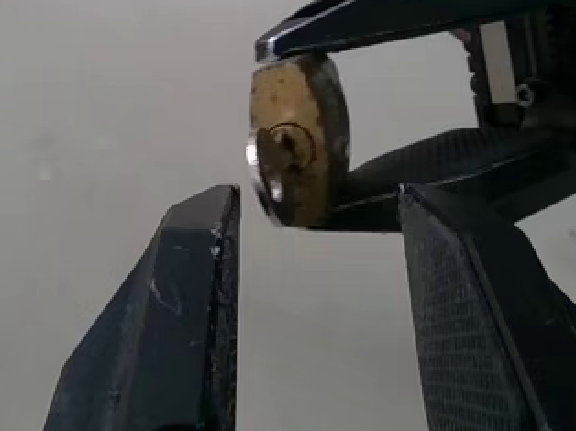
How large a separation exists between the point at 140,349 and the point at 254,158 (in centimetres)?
5.9

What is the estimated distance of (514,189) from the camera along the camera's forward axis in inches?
5.27

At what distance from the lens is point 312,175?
0.381 ft

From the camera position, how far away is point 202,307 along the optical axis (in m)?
0.069

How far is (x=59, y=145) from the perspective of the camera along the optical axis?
265 millimetres

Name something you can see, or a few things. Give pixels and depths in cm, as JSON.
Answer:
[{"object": "brass padlock", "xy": [296, 138], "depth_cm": 11.5}]

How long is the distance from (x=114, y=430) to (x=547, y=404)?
0.117 feet

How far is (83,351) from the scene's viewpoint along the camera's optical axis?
0.070 metres

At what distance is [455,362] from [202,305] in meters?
0.027

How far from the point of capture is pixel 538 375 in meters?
0.064

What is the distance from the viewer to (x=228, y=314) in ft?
0.245

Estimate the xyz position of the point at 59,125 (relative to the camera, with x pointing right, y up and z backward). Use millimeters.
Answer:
(-88, 35, -273)

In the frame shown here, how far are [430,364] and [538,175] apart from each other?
6.4cm

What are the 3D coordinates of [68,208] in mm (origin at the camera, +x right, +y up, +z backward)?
(-76, 3, -246)

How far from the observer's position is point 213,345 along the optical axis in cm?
6.6
